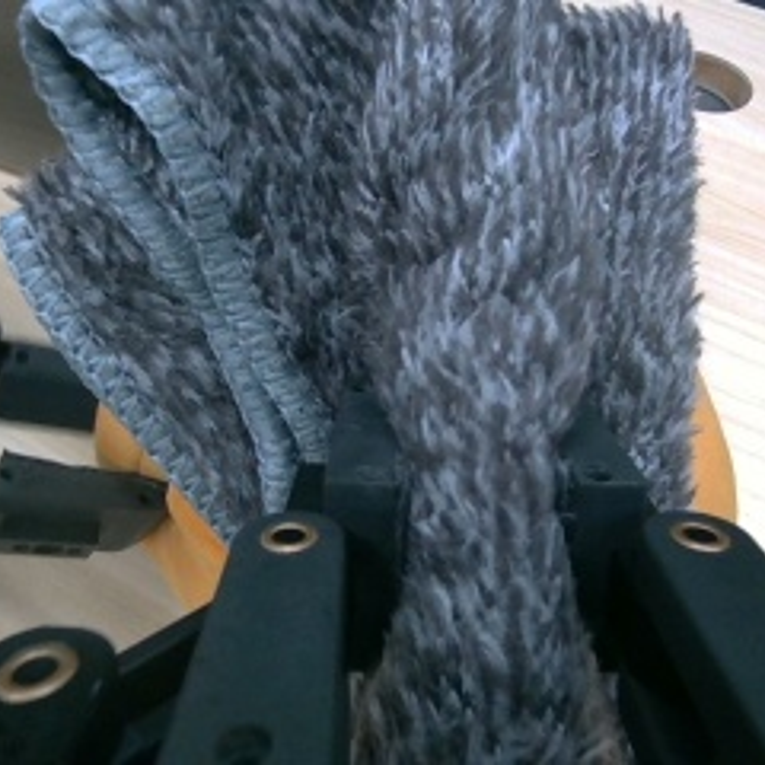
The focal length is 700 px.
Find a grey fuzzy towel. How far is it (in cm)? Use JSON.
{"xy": [364, 199], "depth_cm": 9.0}
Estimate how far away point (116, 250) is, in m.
0.102
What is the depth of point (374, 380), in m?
0.096
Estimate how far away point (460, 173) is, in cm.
8.3
